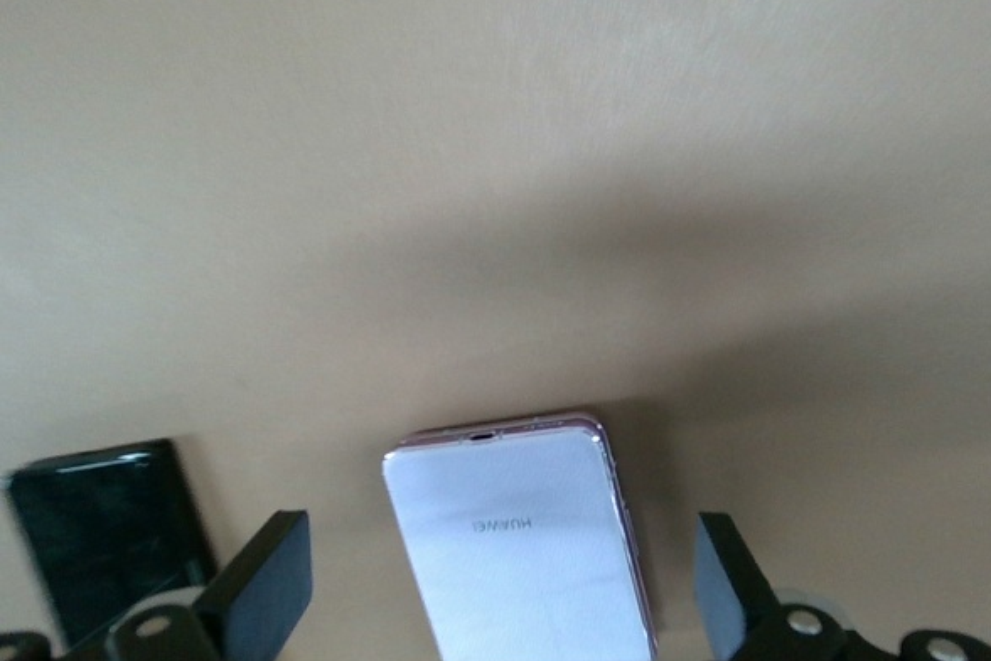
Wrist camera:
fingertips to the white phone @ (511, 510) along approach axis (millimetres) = 41
